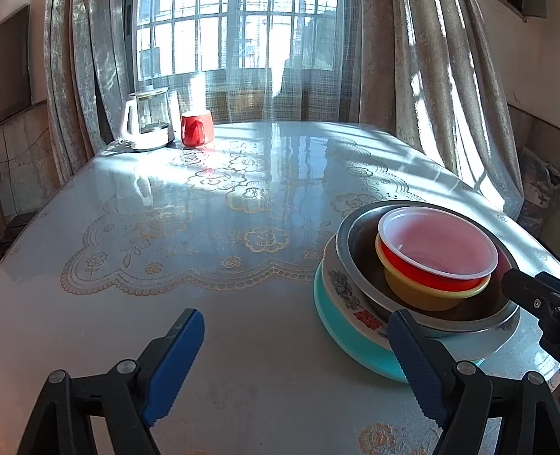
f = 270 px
<question>Point to a red bowl, then give the depth in centimetres. It may not be in the frame, in which case answer "none".</question>
<answer>(438, 254), 24.7 cm</answer>
<question>Need the farther of the surface at (67, 265) and the teal plate @ (341, 336) from the camera. It may not be in the frame, in which case answer "none".</question>
<answer>surface at (67, 265)</answer>
